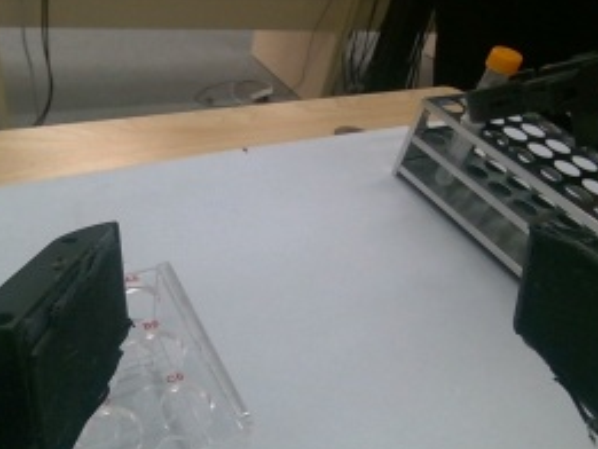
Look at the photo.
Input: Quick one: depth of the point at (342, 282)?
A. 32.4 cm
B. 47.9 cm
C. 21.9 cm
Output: A.
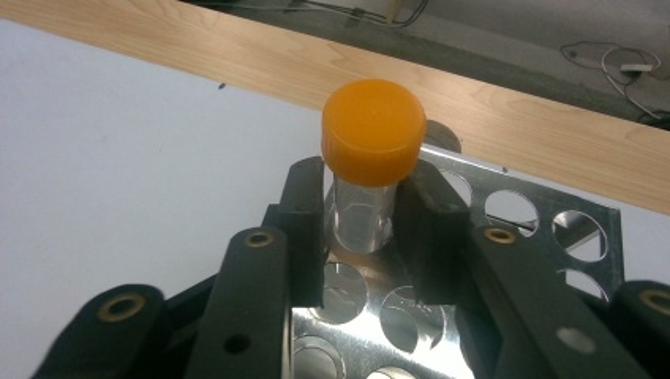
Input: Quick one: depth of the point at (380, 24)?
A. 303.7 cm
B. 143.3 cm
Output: B.
